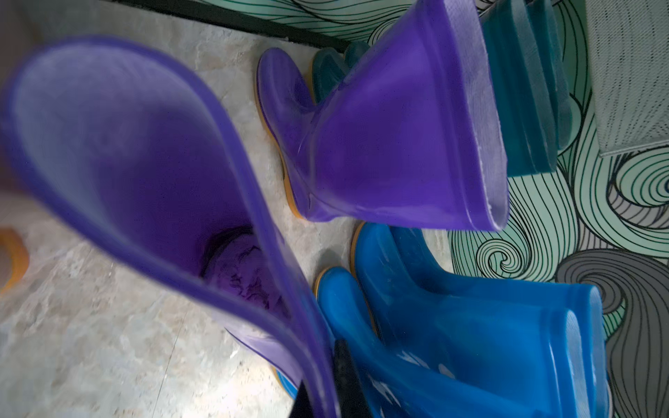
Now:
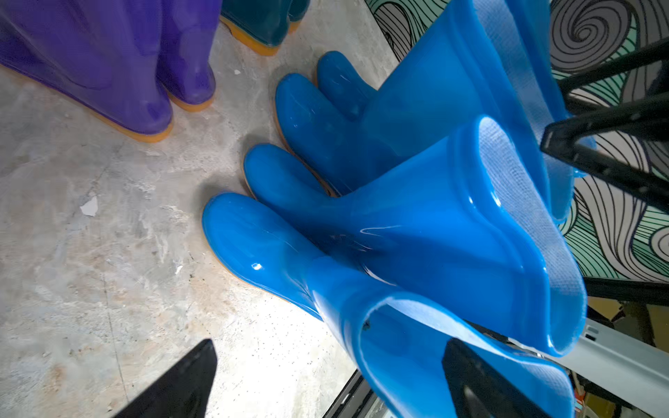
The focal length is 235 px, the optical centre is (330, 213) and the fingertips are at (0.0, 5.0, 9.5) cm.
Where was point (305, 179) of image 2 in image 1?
[363, 312]
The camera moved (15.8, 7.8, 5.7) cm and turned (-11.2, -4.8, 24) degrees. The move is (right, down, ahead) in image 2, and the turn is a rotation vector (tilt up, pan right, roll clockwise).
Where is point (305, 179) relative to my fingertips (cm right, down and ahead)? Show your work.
Same point in image 1: (363, 312)
Lens distortion: small
Without the rotation = (363, 312) rotated by (11.2, 4.8, -24) degrees = (408, 239)
Shift in x = 408 - 305 = 103 px
Pixels from centre = 408 - 330 = 78 px
Depth = (focal length * move right - pixels from centre * move ahead) / shift = (235 * 15.8 - 78 * 5.7) / 103 = (3713 - 444.6) / 103 = 3268.4 / 103 = 31.7 cm
Right of the camera ~ -3.4 cm
Down from the camera ~ -4.2 cm
Offset = (right, down, depth) - fingertips = (-3.4, -4.2, 31.7) - (0.0, 5.0, 9.5) = (-3.4, -9.2, 22.2) cm
Between the fingers? no
